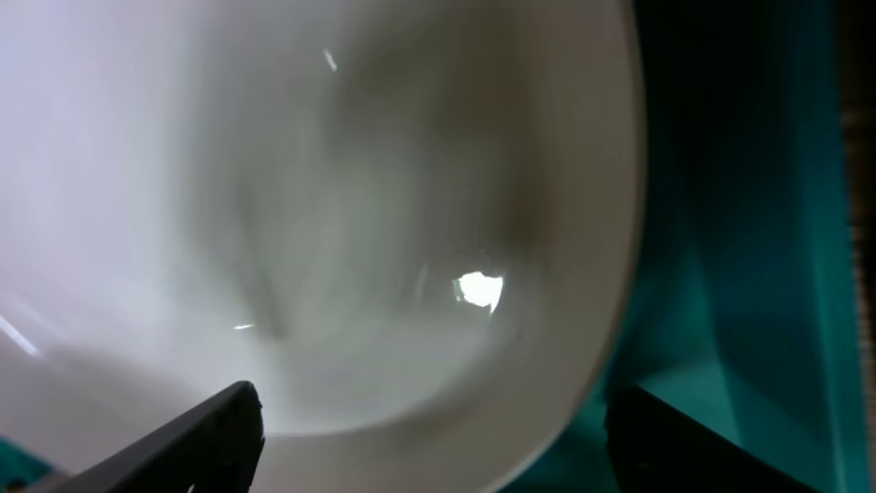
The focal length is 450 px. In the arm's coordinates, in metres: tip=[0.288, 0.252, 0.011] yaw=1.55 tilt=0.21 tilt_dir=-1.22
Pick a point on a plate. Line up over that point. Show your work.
Plate: pixel (342, 206)
Going straight down, the gripper lands at: (447, 355)
Gap right in the image ≈ -0.025 m
Gap up in the image ≈ 0.035 m
Image right, in the arm's axes = (cos(yaw), sin(yaw)) = (cos(1.55), sin(1.55)) = (0.021, 1.000)
Image up, in the arm's axes = (-sin(yaw), cos(yaw)) = (-1.000, 0.021)
Move = gap right * image right + gap up * image up = -0.025 * (0.021, 1.000) + 0.035 * (-1.000, 0.021) = (-0.036, -0.024) m
New position = tip + move = (0.288, 0.252) + (-0.036, -0.024) = (0.252, 0.228) m
Length of the move = sqrt((-0.036)^2 + (-0.024)^2) = 0.043 m
Lined up already (within 0.02 m)? 0.043 >= 0.02, so no
